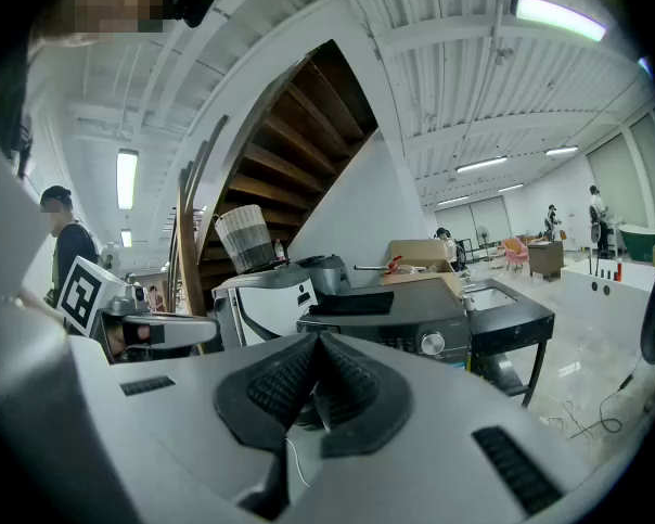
What distance is the machine at (394, 315) from the camera at (centimeters)? Roughly is fine. Say it as you would aloud. -> Fifty-one centimetres.
Compare the depth of the spot at pixel (437, 141) and the spot at pixel (280, 302); which is closer to the camera? -> The spot at pixel (280, 302).
What's the range from the camera to the spot at pixel (239, 307) (centimeters)? Roughly is fine. Say it as you would aloud. -> Ninety-three centimetres.
